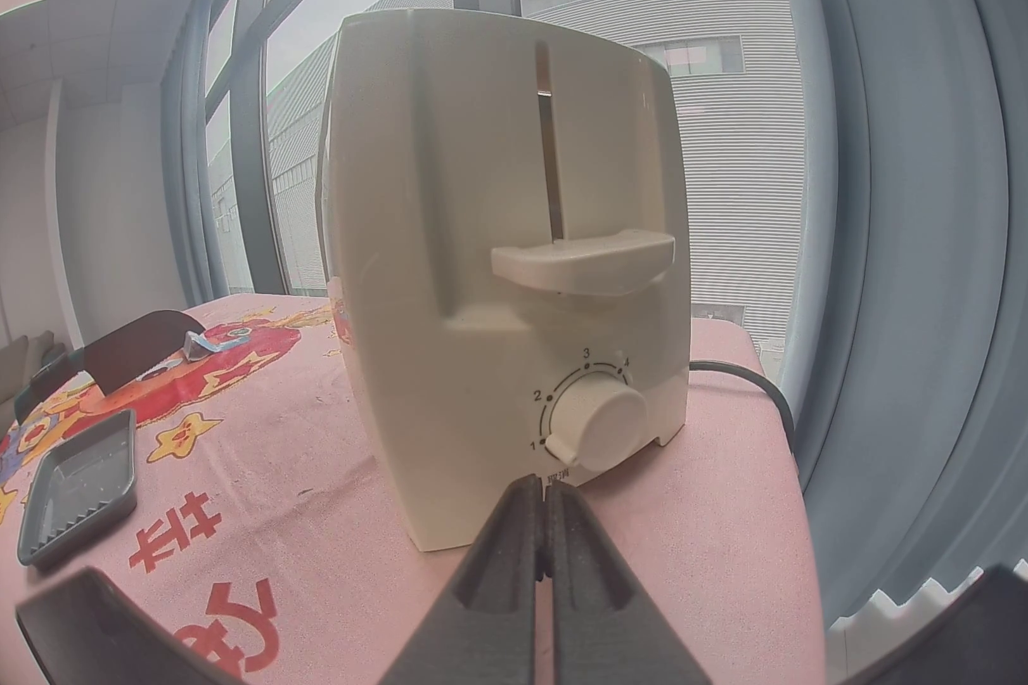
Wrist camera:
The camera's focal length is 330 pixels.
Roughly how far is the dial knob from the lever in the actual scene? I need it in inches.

Close to 1.9 inches.

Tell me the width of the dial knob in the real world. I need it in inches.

Something like 1.3 inches.

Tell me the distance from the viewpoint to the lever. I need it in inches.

It's about 2.9 inches away.

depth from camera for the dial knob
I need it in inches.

It's 3.6 inches away.

